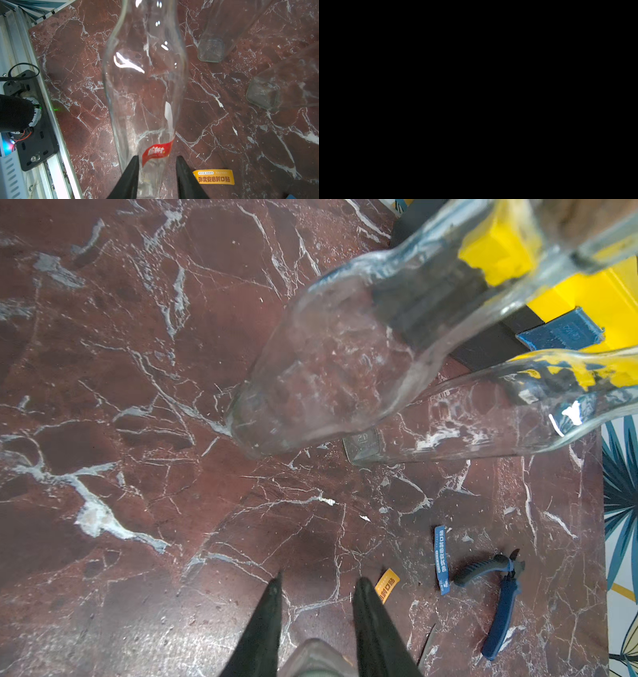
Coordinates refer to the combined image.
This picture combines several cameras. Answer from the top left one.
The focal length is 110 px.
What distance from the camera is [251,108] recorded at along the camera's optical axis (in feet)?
0.69

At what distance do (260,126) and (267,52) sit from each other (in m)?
0.14

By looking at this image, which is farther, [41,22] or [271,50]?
[41,22]

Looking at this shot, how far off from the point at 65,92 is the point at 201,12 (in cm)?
36.1

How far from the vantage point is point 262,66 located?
224 mm

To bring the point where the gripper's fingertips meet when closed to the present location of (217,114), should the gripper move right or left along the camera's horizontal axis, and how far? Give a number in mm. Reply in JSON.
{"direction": "right", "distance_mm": 115}

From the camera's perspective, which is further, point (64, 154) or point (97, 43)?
point (97, 43)

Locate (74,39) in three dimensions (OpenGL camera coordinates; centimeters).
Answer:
(-20.6, 13.8, -28.4)

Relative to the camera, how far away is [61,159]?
8.95 inches

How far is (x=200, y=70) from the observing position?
0.769 feet

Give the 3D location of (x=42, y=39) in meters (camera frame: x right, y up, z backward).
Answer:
(-0.301, 0.143, -0.294)

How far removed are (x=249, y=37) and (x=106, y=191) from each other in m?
0.41

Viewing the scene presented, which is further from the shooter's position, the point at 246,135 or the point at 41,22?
the point at 41,22

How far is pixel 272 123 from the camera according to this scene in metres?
0.20

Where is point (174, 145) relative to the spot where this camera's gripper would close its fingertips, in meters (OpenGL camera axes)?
(0.033, -0.031, -0.115)

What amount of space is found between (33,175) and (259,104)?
45.2 centimetres

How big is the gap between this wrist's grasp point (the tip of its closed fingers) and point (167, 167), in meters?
0.13

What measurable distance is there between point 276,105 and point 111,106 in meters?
0.32

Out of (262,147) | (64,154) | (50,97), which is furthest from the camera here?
(50,97)

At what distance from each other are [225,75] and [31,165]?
1.363 ft

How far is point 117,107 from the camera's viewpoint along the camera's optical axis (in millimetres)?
235

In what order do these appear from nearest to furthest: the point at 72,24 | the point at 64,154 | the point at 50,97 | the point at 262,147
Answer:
the point at 262,147, the point at 64,154, the point at 50,97, the point at 72,24

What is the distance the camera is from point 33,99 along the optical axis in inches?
9.47

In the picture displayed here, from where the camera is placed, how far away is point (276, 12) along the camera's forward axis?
9.64 inches

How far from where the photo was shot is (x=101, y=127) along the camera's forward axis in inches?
9.09

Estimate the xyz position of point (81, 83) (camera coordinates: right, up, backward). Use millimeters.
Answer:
(-172, 32, -257)

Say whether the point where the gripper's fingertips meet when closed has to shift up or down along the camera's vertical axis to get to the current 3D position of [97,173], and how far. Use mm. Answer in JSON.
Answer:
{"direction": "down", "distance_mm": 82}
